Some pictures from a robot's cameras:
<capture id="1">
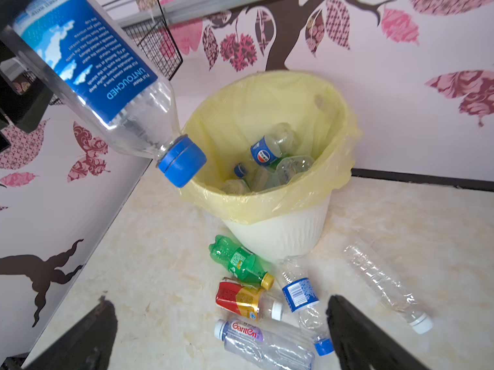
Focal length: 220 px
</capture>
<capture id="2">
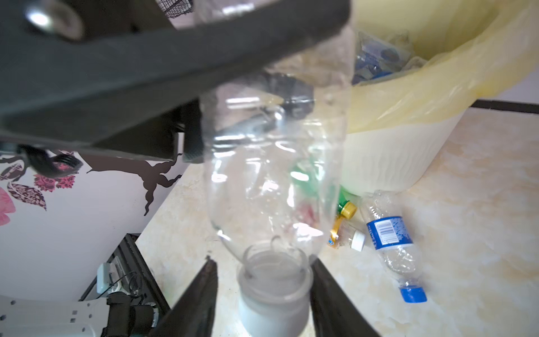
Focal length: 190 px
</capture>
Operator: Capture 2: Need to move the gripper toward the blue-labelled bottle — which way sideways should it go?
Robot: right
